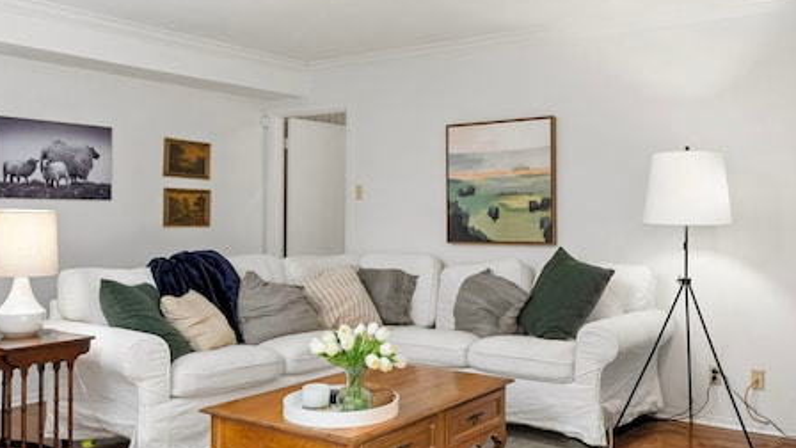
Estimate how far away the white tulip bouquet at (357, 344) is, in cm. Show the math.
Endpoints: (309, 351), (398, 352)
Real span ≈ 34.1 cm
Span in pixels = √((398 - 309)² + (352 - 351)²) = 89 px
Focal length ≈ 760 px
Depth = focal length × real span / span in pixels = 760 × 34.1 / 89 = 291.2 cm
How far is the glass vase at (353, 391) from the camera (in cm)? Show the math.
Endpoints: (355, 367), (355, 410)
Real span ≈ 16.8 cm
Span in pixels = 410 - 367 = 43 px
Depth = focal length × real span / span in pixels = 760 × 16.8 / 43 = 296.9 cm
